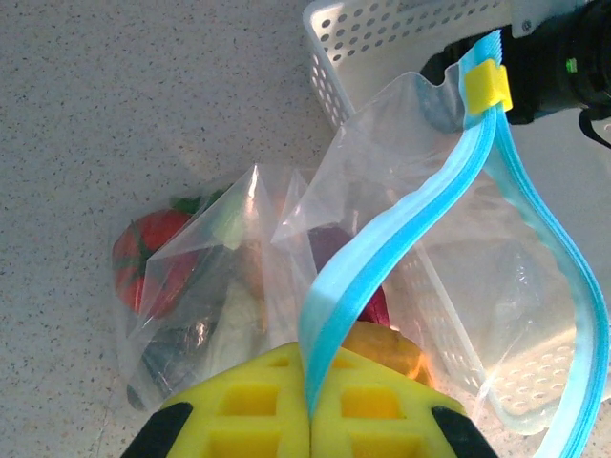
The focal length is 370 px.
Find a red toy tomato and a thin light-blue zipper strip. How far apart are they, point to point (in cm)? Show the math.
Red toy tomato: at (149, 233), depth ≈ 32.1 cm
Thin light-blue zipper strip: at (347, 277), depth ≈ 7.4 cm
Offset in the image plane ≈ 14.4 cm
Depth offset = 32.1 - 7.4 = 24.7 cm
Total distance = sqrt(offset in the image plane^2 + depth offset^2) = sqrt(14.4^2 + 24.7^2) = 28.6 cm
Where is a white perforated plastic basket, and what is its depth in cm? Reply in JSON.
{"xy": [366, 43], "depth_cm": 34.3}
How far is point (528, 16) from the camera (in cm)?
23.1
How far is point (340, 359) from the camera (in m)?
0.080
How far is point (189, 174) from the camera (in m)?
0.341
